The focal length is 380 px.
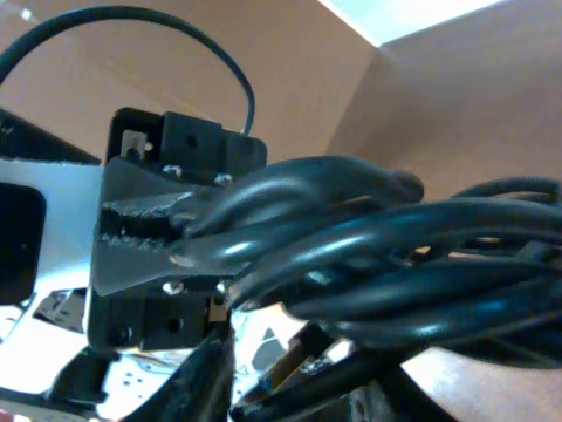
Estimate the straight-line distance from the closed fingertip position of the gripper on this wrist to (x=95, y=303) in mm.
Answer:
88

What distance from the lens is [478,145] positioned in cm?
59.0

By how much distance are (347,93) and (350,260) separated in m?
1.084

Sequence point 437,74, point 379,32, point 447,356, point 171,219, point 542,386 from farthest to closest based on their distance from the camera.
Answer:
1. point 379,32
2. point 437,74
3. point 447,356
4. point 542,386
5. point 171,219

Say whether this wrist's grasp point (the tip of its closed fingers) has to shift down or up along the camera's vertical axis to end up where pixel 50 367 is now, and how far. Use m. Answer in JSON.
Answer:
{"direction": "down", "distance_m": 0.120}

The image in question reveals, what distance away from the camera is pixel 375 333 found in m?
0.062

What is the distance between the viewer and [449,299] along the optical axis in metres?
0.059

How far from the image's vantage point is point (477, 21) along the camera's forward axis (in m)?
0.727

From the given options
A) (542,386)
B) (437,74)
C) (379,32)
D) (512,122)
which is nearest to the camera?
(542,386)

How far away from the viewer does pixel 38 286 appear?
0.144m

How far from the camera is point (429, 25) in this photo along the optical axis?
865 millimetres

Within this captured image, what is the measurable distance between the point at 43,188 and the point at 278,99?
92.2 centimetres

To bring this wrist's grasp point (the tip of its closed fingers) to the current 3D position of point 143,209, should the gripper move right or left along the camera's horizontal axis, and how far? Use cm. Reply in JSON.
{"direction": "left", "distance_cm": 5.0}

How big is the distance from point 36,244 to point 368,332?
5.14 inches

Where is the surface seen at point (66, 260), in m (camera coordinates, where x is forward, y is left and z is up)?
(0.150, 0.083, -0.019)

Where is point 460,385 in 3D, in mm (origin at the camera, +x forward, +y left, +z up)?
(455, -221, -213)

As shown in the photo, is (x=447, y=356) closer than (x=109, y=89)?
Yes

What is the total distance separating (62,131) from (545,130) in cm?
93.8

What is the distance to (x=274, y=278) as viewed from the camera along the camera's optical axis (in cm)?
6.4

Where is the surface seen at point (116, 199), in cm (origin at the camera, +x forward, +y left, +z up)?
(13.9, 5.9, 0.4)

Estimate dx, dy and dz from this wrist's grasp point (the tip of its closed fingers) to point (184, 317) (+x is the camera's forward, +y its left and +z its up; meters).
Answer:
(0.073, 0.046, -0.012)

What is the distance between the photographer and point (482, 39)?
69.1 centimetres

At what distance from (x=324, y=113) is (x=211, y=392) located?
1.054m

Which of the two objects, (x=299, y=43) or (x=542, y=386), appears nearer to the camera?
(x=542, y=386)

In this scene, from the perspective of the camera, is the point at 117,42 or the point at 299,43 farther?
the point at 299,43

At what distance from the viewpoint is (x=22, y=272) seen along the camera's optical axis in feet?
0.452

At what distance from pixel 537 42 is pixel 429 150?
0.760ft
